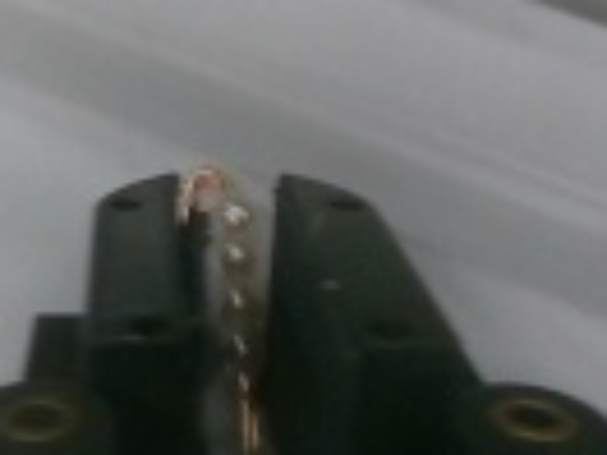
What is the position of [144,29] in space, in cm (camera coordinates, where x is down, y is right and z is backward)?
(-2.6, -2.1, -12.8)

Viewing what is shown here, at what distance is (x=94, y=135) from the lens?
0.398 feet

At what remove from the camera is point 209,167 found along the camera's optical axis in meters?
0.122

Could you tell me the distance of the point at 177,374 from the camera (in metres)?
0.074

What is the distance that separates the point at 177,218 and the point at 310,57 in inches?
1.71

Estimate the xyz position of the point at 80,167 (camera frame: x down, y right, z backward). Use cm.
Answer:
(-0.7, -2.7, -12.0)

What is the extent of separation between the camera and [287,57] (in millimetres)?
130

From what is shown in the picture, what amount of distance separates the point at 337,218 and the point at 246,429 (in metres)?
0.021

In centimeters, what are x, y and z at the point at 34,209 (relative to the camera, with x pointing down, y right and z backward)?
(-0.2, -3.2, -11.6)

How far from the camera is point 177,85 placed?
126 millimetres

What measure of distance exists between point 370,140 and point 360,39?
0.048ft

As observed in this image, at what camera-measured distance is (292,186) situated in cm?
9.9

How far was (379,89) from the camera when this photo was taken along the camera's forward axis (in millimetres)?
130

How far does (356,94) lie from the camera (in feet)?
0.424

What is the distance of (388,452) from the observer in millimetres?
74

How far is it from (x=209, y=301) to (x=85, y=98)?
43mm

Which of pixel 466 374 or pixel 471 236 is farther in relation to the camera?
pixel 471 236

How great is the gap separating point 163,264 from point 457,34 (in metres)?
0.066

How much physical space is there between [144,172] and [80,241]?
0.012 meters
